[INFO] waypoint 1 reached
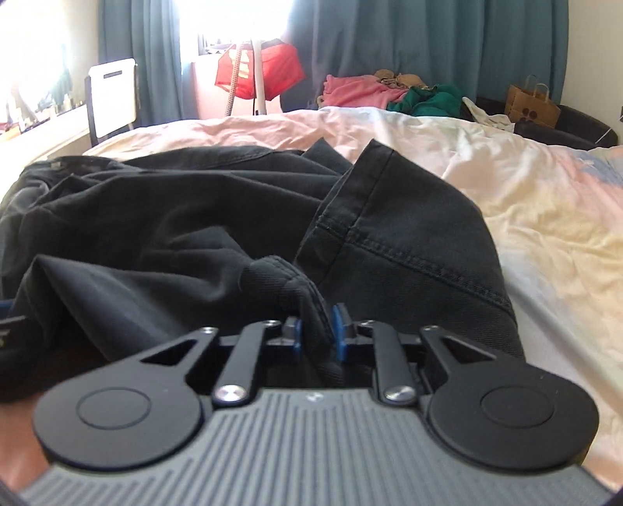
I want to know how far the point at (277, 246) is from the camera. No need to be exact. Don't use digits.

twenty-five centimetres

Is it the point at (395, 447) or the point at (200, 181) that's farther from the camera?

the point at (200, 181)

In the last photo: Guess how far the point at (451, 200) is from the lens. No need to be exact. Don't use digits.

twenty-three centimetres

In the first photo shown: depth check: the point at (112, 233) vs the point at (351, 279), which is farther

the point at (112, 233)

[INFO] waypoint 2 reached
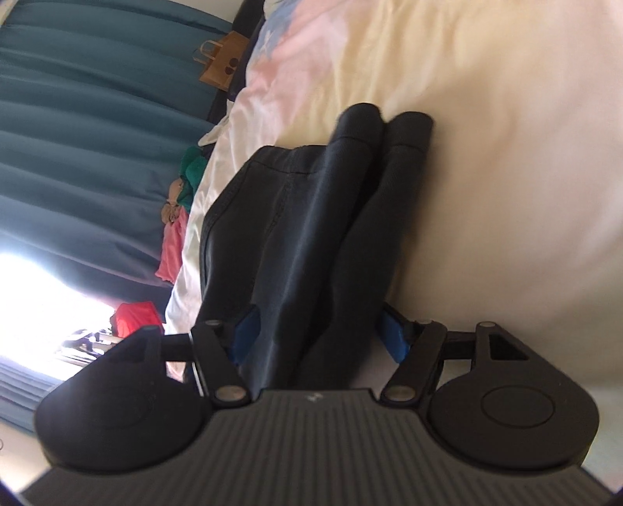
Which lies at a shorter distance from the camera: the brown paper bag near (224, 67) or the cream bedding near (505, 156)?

the cream bedding

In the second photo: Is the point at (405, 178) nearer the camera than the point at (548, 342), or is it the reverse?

the point at (548, 342)

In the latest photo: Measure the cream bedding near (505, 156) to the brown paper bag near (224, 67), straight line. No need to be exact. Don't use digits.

one hundred fifty-one centimetres

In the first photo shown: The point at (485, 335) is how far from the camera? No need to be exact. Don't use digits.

fifteen centimetres

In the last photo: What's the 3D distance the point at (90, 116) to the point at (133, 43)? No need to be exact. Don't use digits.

fifty centimetres

